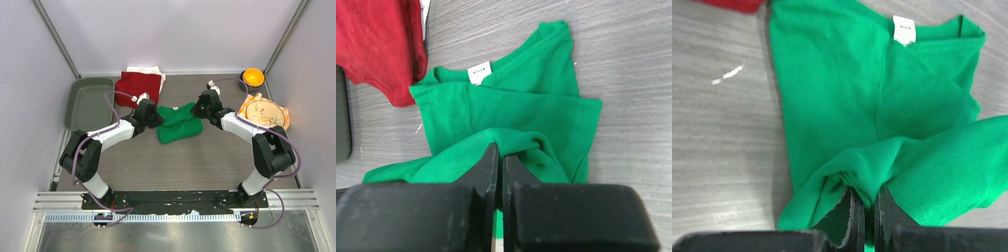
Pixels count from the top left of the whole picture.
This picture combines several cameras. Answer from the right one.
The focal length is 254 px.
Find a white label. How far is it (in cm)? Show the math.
Pixel: (903, 30)
Edge pixels: (903, 17), (905, 45)
Size in the image = sqrt((905 - 903)^2 + (45 - 17)^2) = 28 px
Real size: about 2.4 cm
Depth = focal length * real size / size in the image = 254 * 2.4 / 28 = 21.8 cm
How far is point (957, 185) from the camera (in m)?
0.168
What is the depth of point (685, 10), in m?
0.150
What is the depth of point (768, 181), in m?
0.196
